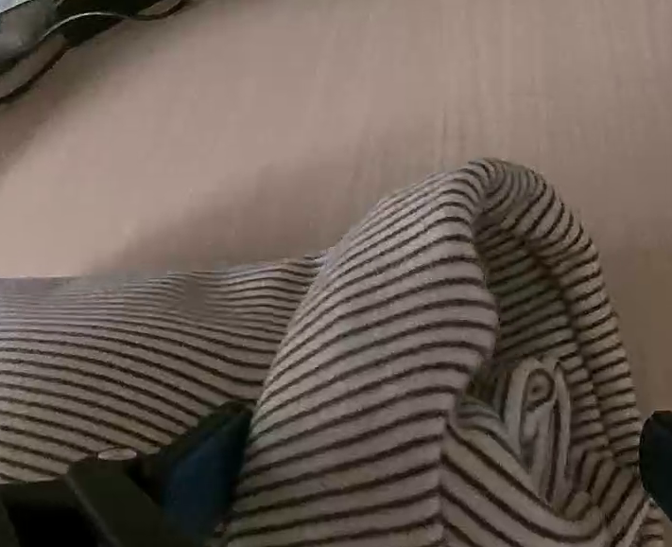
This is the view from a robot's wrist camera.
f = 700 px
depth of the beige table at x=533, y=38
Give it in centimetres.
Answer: 29.7
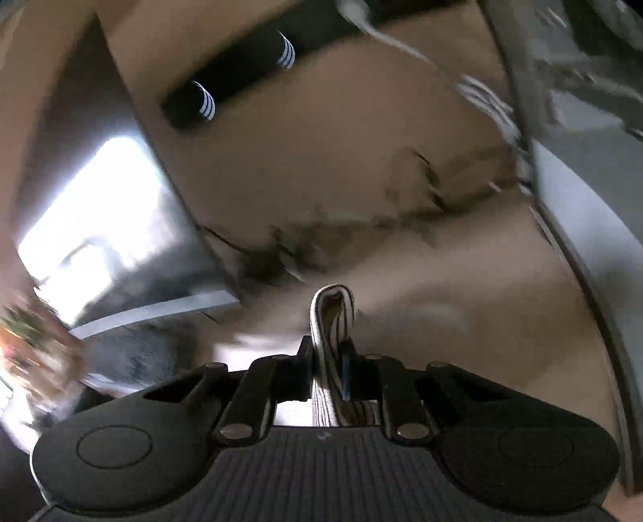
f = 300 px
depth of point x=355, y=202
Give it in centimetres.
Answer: 44.7
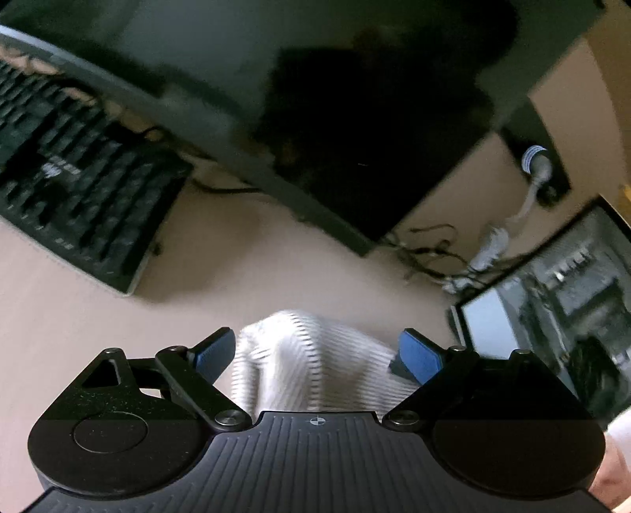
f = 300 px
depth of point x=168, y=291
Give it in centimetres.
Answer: 21.6
